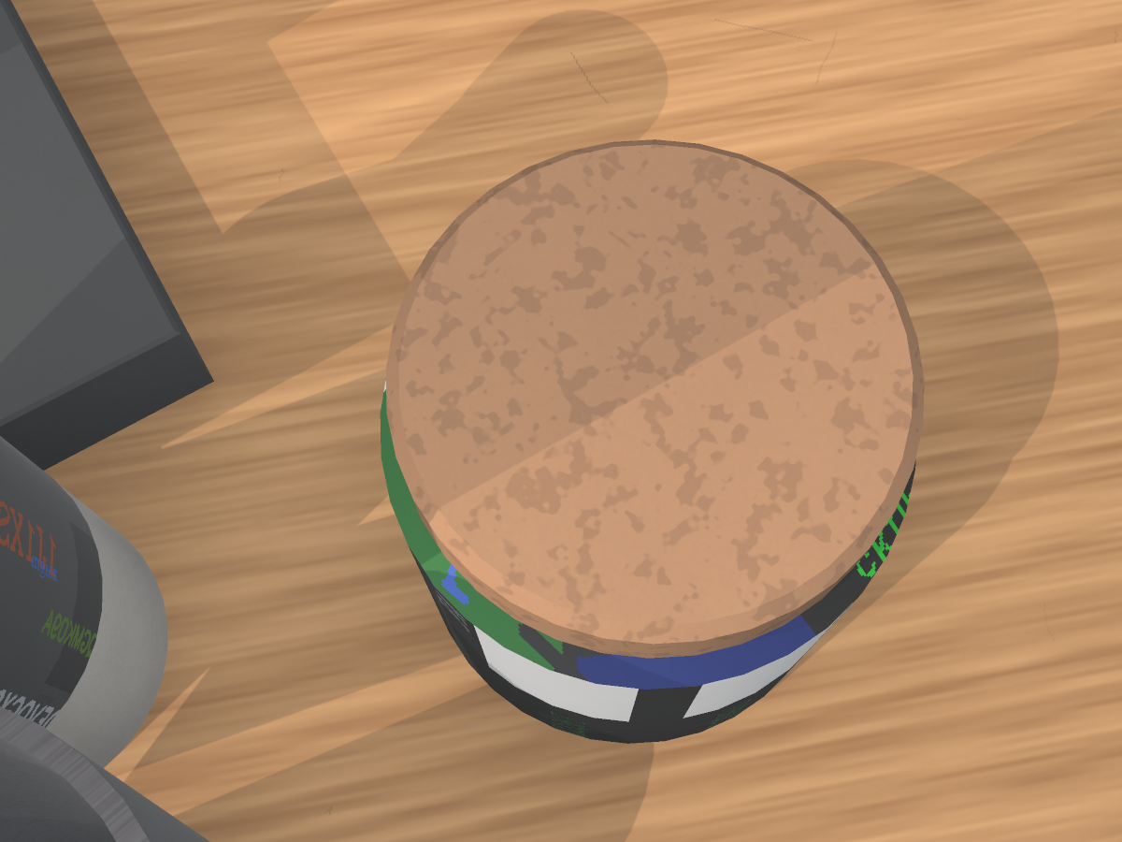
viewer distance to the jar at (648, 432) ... 18 centimetres
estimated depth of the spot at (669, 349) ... 19 centimetres
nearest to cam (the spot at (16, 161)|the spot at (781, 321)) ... the spot at (781, 321)
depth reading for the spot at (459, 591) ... 19 centimetres
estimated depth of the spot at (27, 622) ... 20 centimetres
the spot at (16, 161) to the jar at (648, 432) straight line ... 16 centimetres
